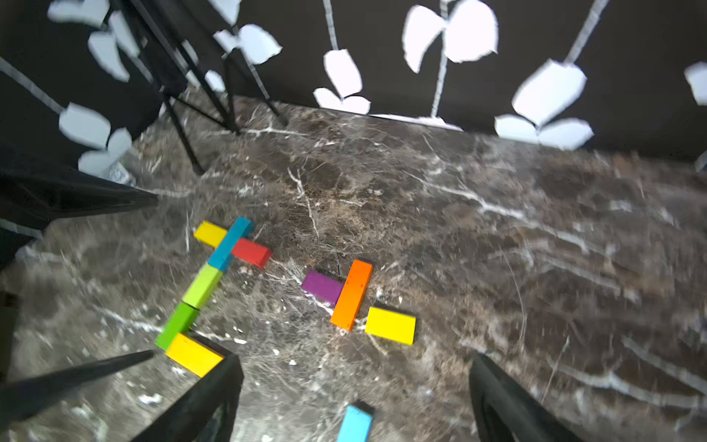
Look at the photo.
gripper to the lime green block at x=182, y=318: go left or go right? Answer: Easy: left.
left/right distance from the fingertips to the red block at x=251, y=252
A rough figure will do. Answer: Estimate: 162 millimetres to the left.
The yellow block at x=187, y=352: nearer than 200 millimetres to the end effector's fingertips? (yes/no) Answer: No
How far apart are the jaw tips and the orange-yellow block at x=350, y=301? A rough figure will do. Answer: Distance is 247 millimetres.
